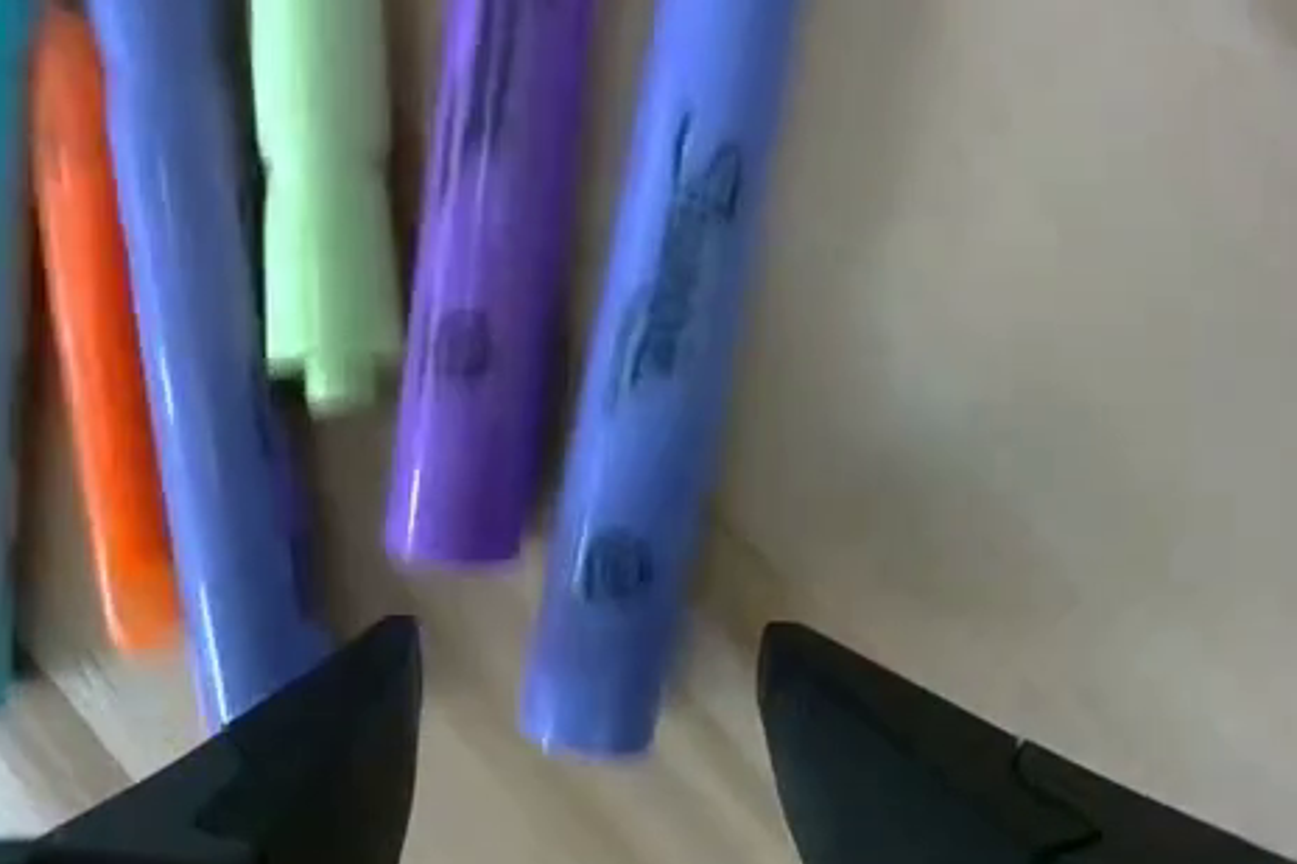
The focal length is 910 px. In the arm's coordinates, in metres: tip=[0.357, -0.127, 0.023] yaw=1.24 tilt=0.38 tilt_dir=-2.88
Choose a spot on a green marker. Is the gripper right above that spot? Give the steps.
Green marker: pixel (356, 269)
Where the gripper would land: (612, 664)
Offset right in the image ~ -0.032 m
Offset up in the image ~ 0.049 m
Image right, in the arm's axes = (cos(yaw), sin(yaw)) = (cos(1.24), sin(1.24)) = (0.325, 0.946)
Image up, in the arm's axes = (-sin(yaw), cos(yaw)) = (-0.946, 0.325)
Move = offset right * image right + offset up * image up = -0.032 * (0.325, 0.946) + 0.049 * (-0.946, 0.325) = (-0.057, -0.014) m
New position = tip + move = (0.357, -0.127) + (-0.057, -0.014) = (0.300, -0.141) m
Distance to move = sqrt((-0.057)**2 + (-0.014)**2) = 0.059 m
Lined up (within 0.02 m)? 0.059 >= 0.02, so no
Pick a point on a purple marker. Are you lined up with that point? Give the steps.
Purple marker: pixel (515, 46)
Where the gripper would land: (612, 664)
Offset right in the image ~ -0.011 m
Offset up in the image ~ 0.075 m
Image right, in the arm's axes = (cos(yaw), sin(yaw)) = (cos(1.24), sin(1.24)) = (0.325, 0.946)
Image up, in the arm's axes = (-sin(yaw), cos(yaw)) = (-0.946, 0.325)
Move = offset right * image right + offset up * image up = -0.011 * (0.325, 0.946) + 0.075 * (-0.946, 0.325) = (-0.075, 0.014) m
New position = tip + move = (0.357, -0.127) + (-0.075, 0.014) = (0.282, -0.113) m
Distance to move = sqrt((-0.075)**2 + 0.014**2) = 0.076 m
Lined up (within 0.02 m)? 0.076 >= 0.02, so no
